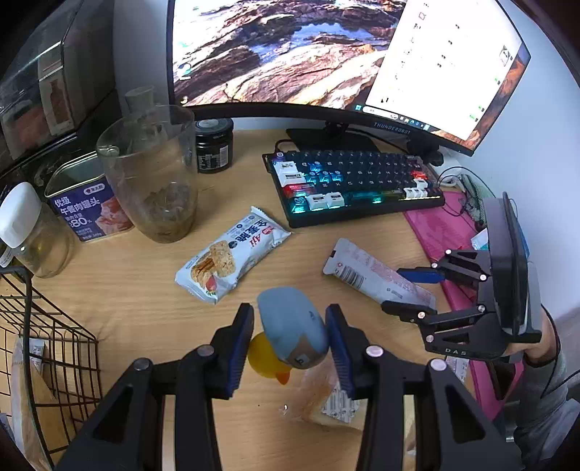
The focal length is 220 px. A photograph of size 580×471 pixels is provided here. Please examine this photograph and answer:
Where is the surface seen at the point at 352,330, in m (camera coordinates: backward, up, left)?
(-0.094, -0.038, -0.030)

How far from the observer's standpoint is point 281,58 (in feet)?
0.497

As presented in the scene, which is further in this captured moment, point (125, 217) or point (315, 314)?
point (125, 217)

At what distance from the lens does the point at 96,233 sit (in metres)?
0.189

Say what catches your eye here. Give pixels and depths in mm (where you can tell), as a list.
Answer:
- lit keyboard (355,185): 281 mm
- glass jar (156,178)
- blue cap (294,322): 98 mm
- blue tin (87,207)
- pink mat (446,225): 323 mm
- snack bar packet (232,254): 191 mm

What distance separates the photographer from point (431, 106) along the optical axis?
222 mm

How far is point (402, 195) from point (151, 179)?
0.317 m

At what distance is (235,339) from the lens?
0.088m

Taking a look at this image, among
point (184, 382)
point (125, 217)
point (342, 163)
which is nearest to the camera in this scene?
point (184, 382)

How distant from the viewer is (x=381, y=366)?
2.64 inches

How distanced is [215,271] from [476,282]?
254 millimetres

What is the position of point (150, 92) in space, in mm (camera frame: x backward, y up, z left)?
(-208, 212, 188)

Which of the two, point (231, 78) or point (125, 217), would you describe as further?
point (125, 217)

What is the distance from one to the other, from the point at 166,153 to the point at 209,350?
0.132 meters

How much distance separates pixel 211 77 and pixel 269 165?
13.7 cm

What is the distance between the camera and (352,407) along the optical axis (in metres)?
0.145

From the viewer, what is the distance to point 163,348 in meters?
0.160

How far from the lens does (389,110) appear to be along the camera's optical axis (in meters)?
0.226
